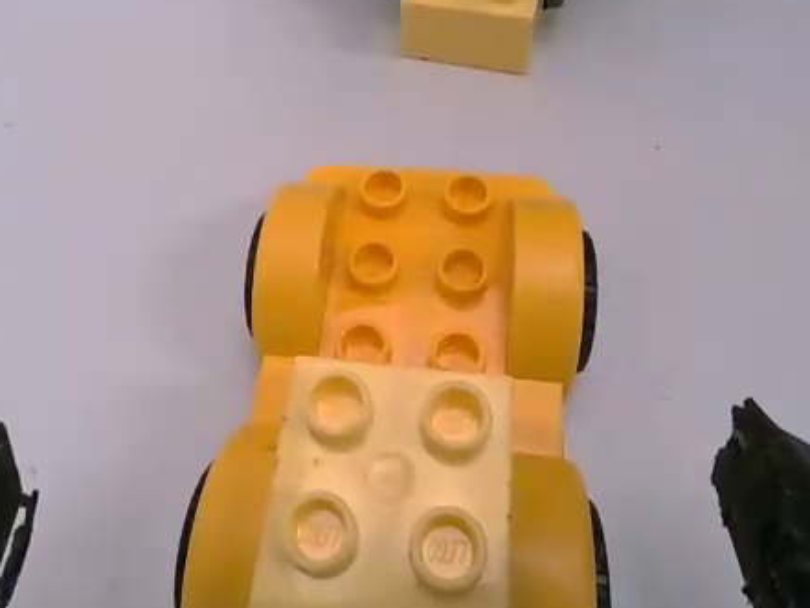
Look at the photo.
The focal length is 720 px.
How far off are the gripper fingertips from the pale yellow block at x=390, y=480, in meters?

0.005 meters in a straight line.

